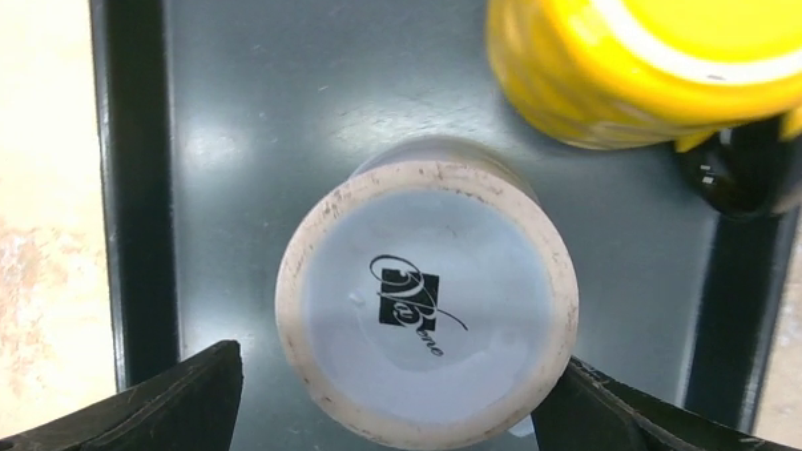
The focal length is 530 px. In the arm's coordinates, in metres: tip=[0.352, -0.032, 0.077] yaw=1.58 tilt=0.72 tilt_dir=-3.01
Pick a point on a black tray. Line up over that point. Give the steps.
Black tray: at (253, 80)
Going straight down, the gripper lands at: (381, 351)
Offset right in the image ≈ -0.057 m
Offset up in the image ≈ 0.088 m
Image right, in the arm's axes = (cos(yaw), sin(yaw)) = (cos(1.58), sin(1.58)) = (-0.009, 1.000)
Image up, in the arm's axes = (-sin(yaw), cos(yaw)) = (-1.000, -0.009)
Move = offset right × image right + offset up × image up = -0.057 × (-0.009, 1.000) + 0.088 × (-1.000, -0.009) = (-0.087, -0.058) m
Goal = tip + move = (0.352, -0.032) + (-0.087, -0.058) = (0.265, -0.090) m
Length of the move = √((-0.087)² + (-0.058)²) = 0.105 m
Lined up before moving (within 0.02 m)? 0.105 ≥ 0.02, so no
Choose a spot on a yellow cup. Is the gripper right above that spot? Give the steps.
Yellow cup: at (613, 53)
Going straight down, the gripper lands at: (381, 351)
Offset right in the image ≈ 0.052 m
Offset up in the image ≈ 0.073 m
Image right, in the arm's axes = (cos(yaw), sin(yaw)) = (cos(1.58), sin(1.58)) = (-0.009, 1.000)
Image up, in the arm's axes = (-sin(yaw), cos(yaw)) = (-1.000, -0.009)
Move = offset right × image right + offset up × image up = 0.052 × (-0.009, 1.000) + 0.073 × (-1.000, -0.009) = (-0.073, 0.051) m
Goal = tip + move = (0.352, -0.032) + (-0.073, 0.051) = (0.279, 0.019) m
Length of the move = √((-0.073)² + 0.051²) = 0.089 m
Lined up (within 0.02 m)? 0.089 ≥ 0.02, so no
